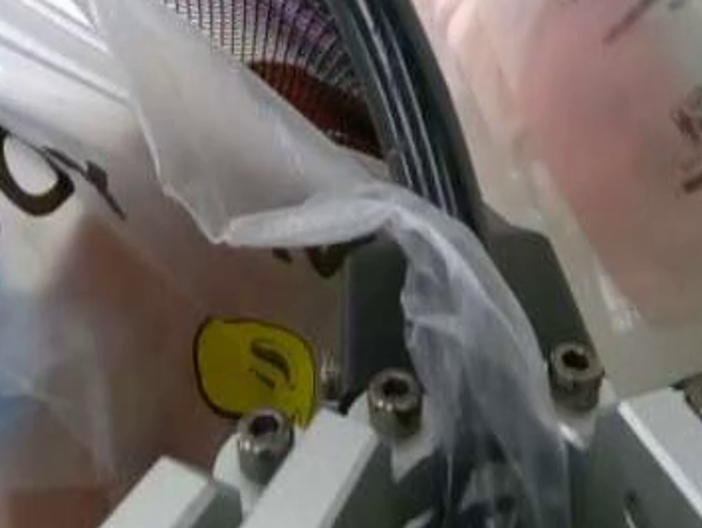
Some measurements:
The z-distance from the camera to the surface at [546, 372] is 0.098 m.
Comparing how far the surface at [568, 505] and the surface at [66, 239] are from the camera, the nearer is the surface at [568, 505].
The range from the camera to the surface at [312, 479] is 0.076 m.
